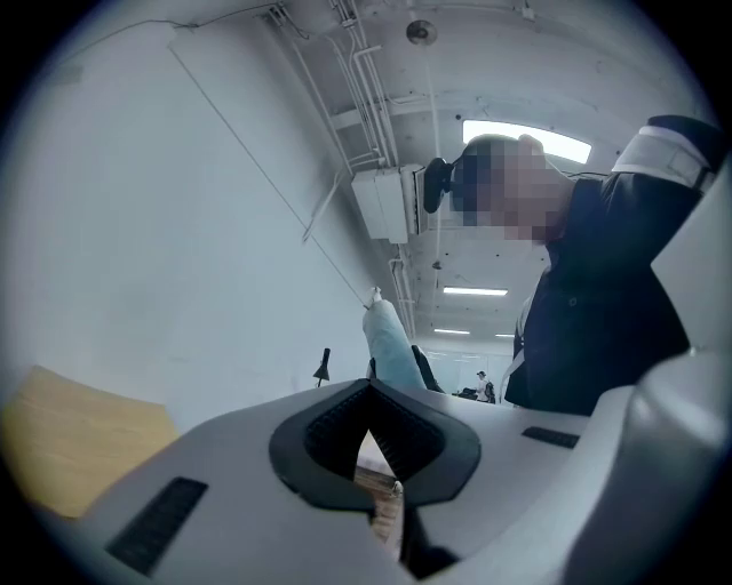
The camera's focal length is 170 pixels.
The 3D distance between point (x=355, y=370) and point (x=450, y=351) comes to 5.58 m.
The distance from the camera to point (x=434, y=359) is 6.55 m.
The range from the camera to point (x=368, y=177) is 1.62 m.
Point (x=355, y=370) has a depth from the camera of 2.53 m.
